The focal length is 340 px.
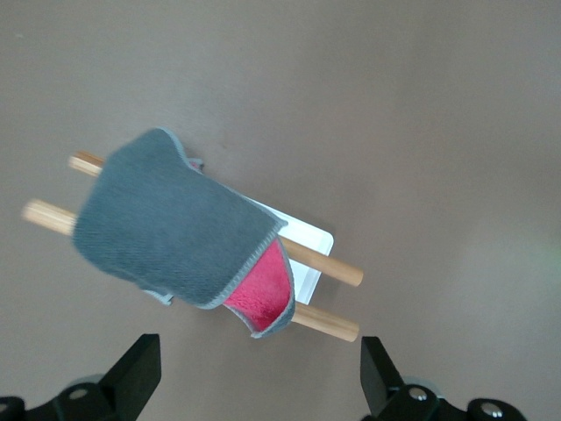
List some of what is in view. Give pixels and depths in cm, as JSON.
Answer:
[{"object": "cloth", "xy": [175, 232], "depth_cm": 22.8}]

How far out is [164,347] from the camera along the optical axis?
0.350 m

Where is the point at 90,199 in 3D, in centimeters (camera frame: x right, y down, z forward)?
(-12.6, -1.0, 22.0)

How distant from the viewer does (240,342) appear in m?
0.366

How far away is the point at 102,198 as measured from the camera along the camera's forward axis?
223 millimetres

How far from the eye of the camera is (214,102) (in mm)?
360

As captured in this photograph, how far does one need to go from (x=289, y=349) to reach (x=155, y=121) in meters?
0.283

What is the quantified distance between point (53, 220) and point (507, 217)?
1.589ft

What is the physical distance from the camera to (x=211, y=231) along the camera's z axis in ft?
0.767

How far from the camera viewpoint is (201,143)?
0.357m

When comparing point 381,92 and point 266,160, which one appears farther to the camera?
point 381,92

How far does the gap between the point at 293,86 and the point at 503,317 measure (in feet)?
1.278

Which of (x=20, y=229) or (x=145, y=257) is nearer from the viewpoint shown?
(x=145, y=257)

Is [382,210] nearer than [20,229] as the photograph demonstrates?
No

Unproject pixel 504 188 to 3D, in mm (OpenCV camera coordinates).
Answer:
(283, -34, 431)

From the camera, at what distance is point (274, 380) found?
37.2cm

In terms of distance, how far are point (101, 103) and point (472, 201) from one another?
1.438 feet

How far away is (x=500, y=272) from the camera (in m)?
0.430
